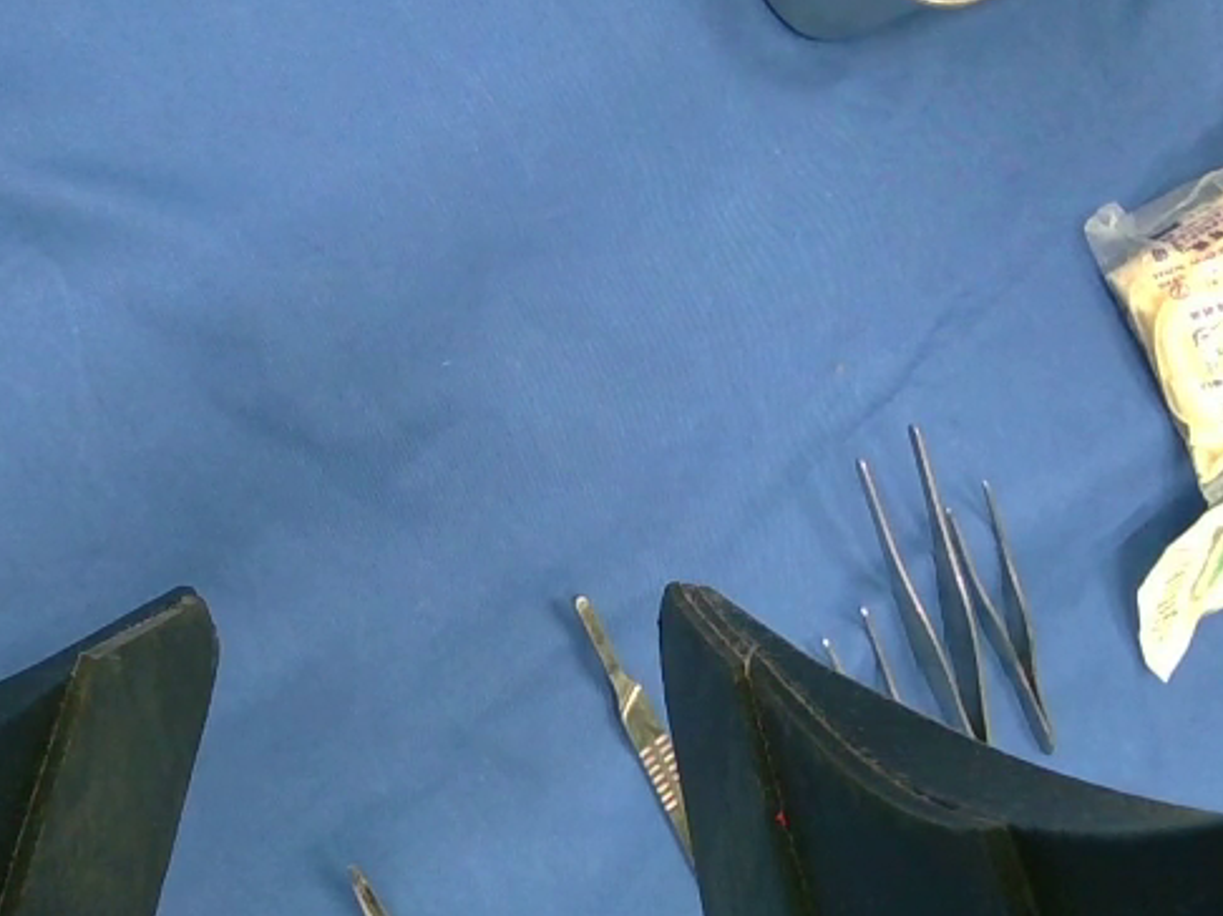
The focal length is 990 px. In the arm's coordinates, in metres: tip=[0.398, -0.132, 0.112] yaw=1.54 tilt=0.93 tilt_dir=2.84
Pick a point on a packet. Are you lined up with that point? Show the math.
Packet: at (1186, 260)
Spot straight below the gripper: (326, 568)
Offset right in the picture ≈ 0.261 m
Offset up in the picture ≈ 0.086 m
Picture right, in the arm's axes = (cos(yaw), sin(yaw)) = (cos(1.54), sin(1.54)) = (0.031, 1.000)
Picture up, in the arm's axes = (-sin(yaw), cos(yaw)) = (-1.000, 0.031)
Move = offset right * picture right + offset up * picture up = 0.261 * (0.031, 1.000) + 0.086 * (-1.000, 0.031) = (-0.078, 0.264) m
Goal = tip + move = (0.398, -0.132) + (-0.078, 0.264) = (0.320, 0.132) m
Distance to move = sqrt((-0.078)^2 + 0.264^2) = 0.275 m
Lined up (within 0.02 m)? 0.275 >= 0.02, so no
